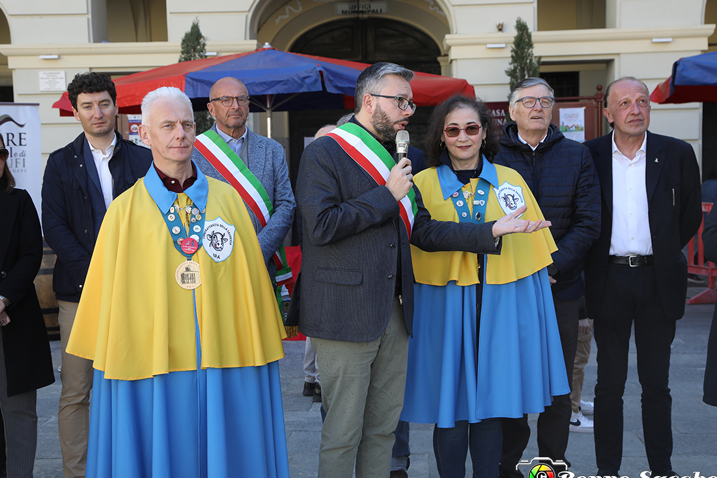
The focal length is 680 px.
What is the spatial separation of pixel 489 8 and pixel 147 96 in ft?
26.7

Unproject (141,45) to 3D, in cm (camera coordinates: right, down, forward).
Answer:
(-318, -283, 988)

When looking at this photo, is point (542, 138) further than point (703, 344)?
No

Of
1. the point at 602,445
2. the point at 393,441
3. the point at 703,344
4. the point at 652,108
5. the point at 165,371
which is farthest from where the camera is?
the point at 652,108

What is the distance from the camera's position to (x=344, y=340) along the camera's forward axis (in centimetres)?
281

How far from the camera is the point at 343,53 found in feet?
38.6

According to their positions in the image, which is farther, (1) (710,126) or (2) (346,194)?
(1) (710,126)

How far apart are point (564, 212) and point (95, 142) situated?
249cm

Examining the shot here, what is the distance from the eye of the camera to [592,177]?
3.50 meters

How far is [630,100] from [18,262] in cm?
329

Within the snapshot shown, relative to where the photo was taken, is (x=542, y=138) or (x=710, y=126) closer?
(x=542, y=138)

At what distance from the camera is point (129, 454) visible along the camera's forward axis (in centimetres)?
257

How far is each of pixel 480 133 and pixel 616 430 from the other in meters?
1.73

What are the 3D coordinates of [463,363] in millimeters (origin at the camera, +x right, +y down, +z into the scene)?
(496, 587, 3196)

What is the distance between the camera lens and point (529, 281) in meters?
3.20

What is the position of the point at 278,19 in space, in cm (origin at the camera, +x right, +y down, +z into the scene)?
(-136, -371, 1143)

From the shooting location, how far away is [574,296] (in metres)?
3.52

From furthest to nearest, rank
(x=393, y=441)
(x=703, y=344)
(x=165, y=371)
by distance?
(x=703, y=344) > (x=393, y=441) > (x=165, y=371)

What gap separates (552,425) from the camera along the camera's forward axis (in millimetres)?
3526

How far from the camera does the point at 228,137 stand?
386 cm

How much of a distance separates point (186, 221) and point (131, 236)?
220 mm

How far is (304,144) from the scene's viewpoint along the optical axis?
37.2 feet

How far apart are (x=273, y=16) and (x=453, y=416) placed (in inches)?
380
